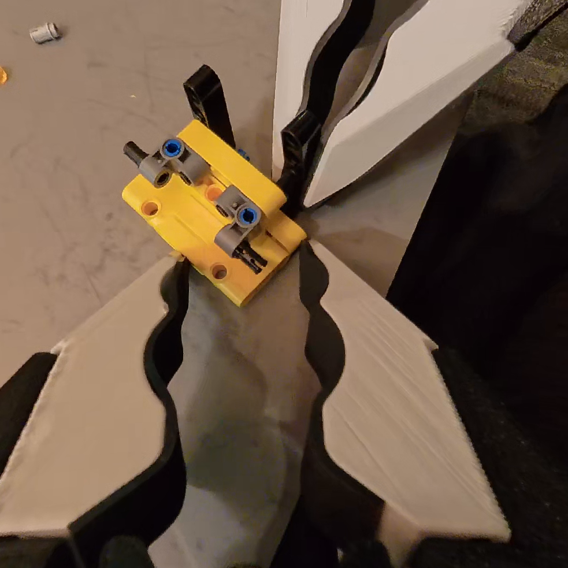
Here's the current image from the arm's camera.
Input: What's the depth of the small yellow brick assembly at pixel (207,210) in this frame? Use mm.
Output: The z-distance from the camera to the small yellow brick assembly at pixel (207,210) is 146 mm.
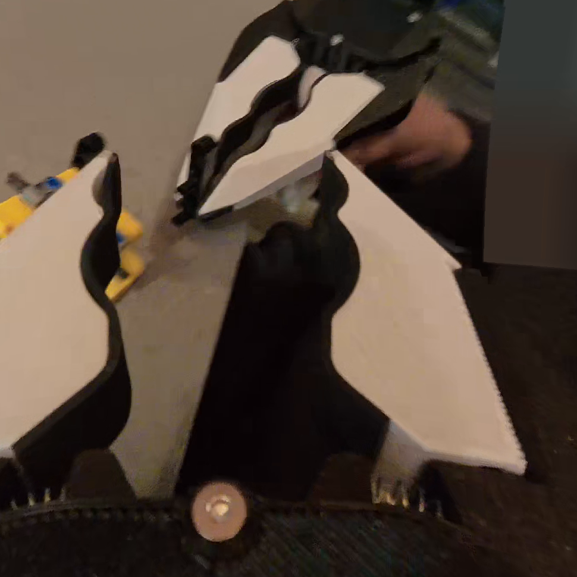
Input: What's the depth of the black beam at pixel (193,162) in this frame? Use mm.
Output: The z-distance from the camera to the black beam at pixel (193,162) is 194 mm.
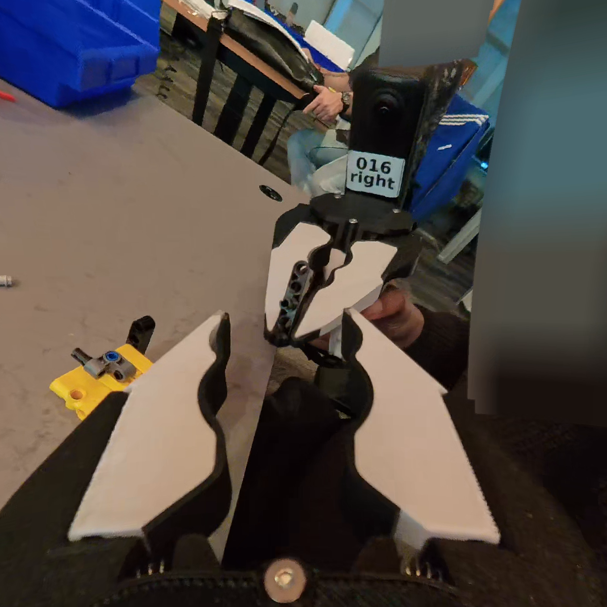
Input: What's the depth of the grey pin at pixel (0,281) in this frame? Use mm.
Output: The z-distance from the camera to the grey pin at pixel (0,281) is 184 mm.
